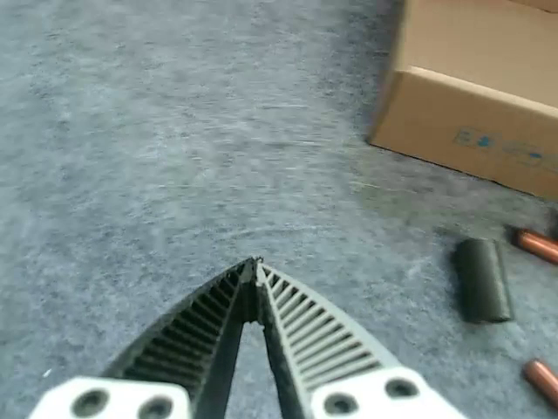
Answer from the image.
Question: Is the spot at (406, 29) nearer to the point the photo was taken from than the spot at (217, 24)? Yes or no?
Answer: yes

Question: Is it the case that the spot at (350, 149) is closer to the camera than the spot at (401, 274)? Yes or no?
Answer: no

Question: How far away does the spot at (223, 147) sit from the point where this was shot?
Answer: ~7.8 inches

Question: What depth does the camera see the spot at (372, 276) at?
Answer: ~6.9 inches

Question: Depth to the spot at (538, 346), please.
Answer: ~6.5 inches

